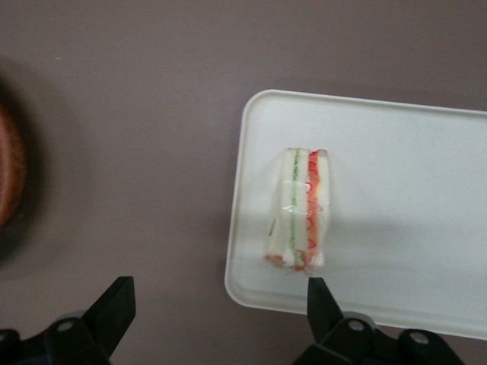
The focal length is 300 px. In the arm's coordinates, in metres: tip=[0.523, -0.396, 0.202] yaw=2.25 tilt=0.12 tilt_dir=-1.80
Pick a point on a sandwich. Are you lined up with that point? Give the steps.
Sandwich: pixel (300, 209)
Where the gripper would land: (247, 217)
Offset right in the picture ≈ 0.058 m
Offset up in the picture ≈ 0.020 m
Picture right, in the arm's axes = (cos(yaw), sin(yaw)) = (cos(2.25), sin(2.25)) = (-0.628, 0.778)
Picture up, in the arm's axes = (-sin(yaw), cos(yaw)) = (-0.778, -0.628)
Move = offset right × picture right + offset up × picture up = 0.058 × (-0.628, 0.778) + 0.020 × (-0.778, -0.628) = (-0.052, 0.033) m
Goal = tip + move = (0.523, -0.396) + (-0.052, 0.033) = (0.471, -0.363) m
Length of the move = √((-0.052)² + 0.033²) = 0.062 m
Lined up (within 0.02 m)? 0.062 ≥ 0.02, so no
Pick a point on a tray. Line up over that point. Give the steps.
Tray: pixel (396, 144)
Where the gripper would land: (247, 217)
Offset right in the picture ≈ 0.177 m
Offset up in the picture ≈ 0.087 m
Picture right, in the arm's axes = (cos(yaw), sin(yaw)) = (cos(2.25), sin(2.25)) = (-0.628, 0.778)
Picture up, in the arm's axes = (-sin(yaw), cos(yaw)) = (-0.778, -0.628)
Move = offset right × picture right + offset up × picture up = 0.177 × (-0.628, 0.778) + 0.087 × (-0.778, -0.628) = (-0.179, 0.083) m
Goal = tip + move = (0.523, -0.396) + (-0.179, 0.083) = (0.344, -0.313) m
Length of the move = √((-0.179)² + 0.083²) = 0.197 m
Lined up before moving (within 0.02 m)? 0.197 ≥ 0.02, so no
